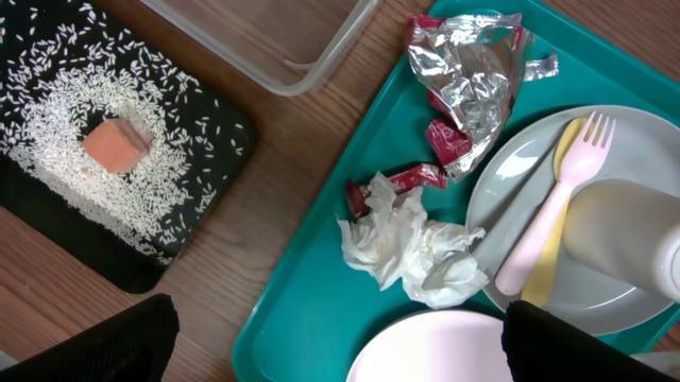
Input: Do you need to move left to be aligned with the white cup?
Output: No.
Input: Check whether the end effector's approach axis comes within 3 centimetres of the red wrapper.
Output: No.
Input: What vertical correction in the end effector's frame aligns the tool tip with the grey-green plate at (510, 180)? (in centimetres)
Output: Down by 4.2 centimetres.
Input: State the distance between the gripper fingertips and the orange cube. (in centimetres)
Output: ~27.2 centimetres.
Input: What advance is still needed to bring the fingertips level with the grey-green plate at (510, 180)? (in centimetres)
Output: ~18.3 centimetres.
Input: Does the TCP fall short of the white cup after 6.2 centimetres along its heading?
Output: Yes.
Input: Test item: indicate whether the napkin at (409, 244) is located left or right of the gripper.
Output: Right.
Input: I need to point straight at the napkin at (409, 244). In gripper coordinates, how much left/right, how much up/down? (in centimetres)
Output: Right by 5.0 centimetres / down by 7.2 centimetres.
